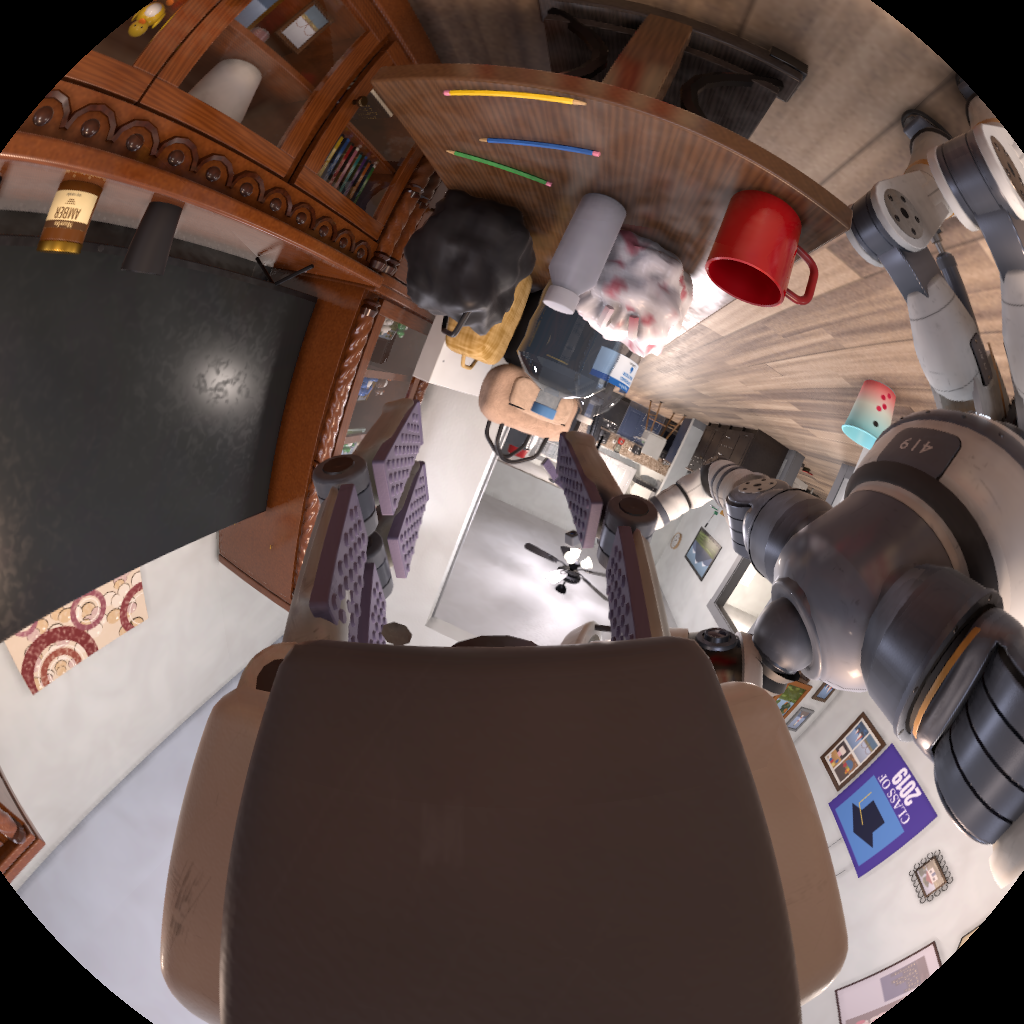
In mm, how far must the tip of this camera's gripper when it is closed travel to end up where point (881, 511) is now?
327

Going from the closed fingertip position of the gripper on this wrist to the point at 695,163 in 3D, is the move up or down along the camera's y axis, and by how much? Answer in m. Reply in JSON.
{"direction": "up", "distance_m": 0.362}

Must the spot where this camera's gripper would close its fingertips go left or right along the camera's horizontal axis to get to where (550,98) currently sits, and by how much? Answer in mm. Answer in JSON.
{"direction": "right", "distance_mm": 47}

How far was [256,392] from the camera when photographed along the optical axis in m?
0.866

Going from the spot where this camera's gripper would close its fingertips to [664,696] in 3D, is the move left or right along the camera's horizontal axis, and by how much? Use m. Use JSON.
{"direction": "right", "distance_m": 0.017}

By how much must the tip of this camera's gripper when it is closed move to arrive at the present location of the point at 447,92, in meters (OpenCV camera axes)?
(-0.067, -0.469, 0.101)

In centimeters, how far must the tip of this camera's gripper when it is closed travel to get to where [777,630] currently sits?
28.0

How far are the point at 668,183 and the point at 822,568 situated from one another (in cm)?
45.6

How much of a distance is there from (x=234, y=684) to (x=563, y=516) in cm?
562.1

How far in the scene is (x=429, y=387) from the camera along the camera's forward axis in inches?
64.99

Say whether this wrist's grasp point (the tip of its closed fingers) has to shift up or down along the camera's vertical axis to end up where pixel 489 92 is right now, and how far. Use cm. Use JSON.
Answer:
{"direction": "up", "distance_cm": 44.6}

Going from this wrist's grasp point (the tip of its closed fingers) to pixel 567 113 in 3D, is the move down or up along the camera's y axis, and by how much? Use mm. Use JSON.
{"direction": "up", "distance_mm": 421}

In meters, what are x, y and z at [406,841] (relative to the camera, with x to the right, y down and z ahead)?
(-0.005, 0.016, 0.013)

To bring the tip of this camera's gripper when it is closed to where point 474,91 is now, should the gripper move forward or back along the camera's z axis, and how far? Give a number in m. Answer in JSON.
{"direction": "forward", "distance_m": 0.095}

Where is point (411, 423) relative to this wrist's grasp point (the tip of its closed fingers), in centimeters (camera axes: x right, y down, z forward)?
(-2.6, -1.6, -1.1)

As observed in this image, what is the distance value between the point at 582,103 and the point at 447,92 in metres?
0.163

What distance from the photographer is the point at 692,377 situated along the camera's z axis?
10.200 feet

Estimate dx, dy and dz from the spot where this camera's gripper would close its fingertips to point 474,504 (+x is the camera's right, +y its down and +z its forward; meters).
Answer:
(-0.180, -0.024, 1.746)

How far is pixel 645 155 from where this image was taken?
27.1cm

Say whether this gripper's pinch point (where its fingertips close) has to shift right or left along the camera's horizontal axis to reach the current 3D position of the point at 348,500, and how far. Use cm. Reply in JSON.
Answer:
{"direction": "left", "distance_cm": 2.9}
